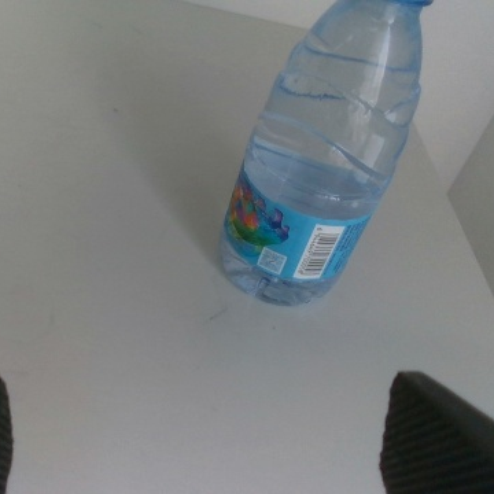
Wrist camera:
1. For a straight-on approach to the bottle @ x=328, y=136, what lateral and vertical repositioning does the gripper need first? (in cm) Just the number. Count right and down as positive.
5.8, -2.5
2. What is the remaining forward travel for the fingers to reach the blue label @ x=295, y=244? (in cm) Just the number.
15.8
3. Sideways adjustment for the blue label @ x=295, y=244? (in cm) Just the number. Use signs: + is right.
4.9
